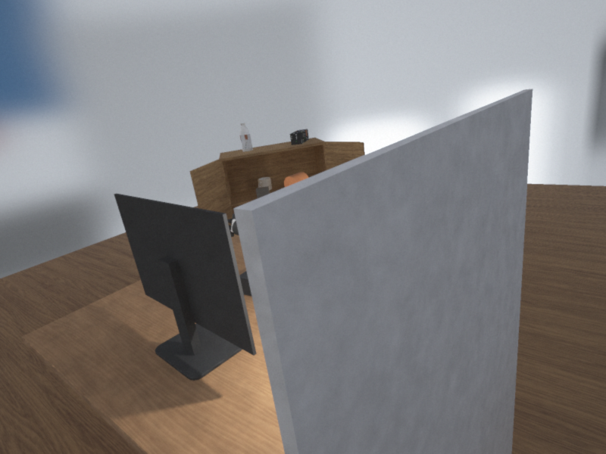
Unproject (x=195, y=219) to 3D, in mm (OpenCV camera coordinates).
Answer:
(-229, -17, 808)

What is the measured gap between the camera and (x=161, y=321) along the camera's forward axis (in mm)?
1214

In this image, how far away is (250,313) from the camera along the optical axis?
3.894 feet

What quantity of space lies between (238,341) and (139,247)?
1.469ft

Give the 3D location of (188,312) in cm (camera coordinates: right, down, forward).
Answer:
(-29.4, 22.0, 97.6)

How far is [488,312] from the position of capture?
0.889 meters

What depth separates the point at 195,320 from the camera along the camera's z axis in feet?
3.258

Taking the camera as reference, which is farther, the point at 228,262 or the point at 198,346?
the point at 198,346

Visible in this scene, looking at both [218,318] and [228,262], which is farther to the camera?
[218,318]

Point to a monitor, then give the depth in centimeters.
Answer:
(190,281), 93.0 centimeters

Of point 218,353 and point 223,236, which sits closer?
point 223,236

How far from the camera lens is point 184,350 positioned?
40.76 inches

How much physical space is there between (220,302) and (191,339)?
210 mm

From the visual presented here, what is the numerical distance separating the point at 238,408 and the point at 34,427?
6.352ft

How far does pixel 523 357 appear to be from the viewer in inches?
80.58

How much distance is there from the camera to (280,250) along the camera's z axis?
0.993 feet

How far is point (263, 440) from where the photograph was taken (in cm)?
74.0

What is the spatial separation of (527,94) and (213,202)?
169.3 centimetres
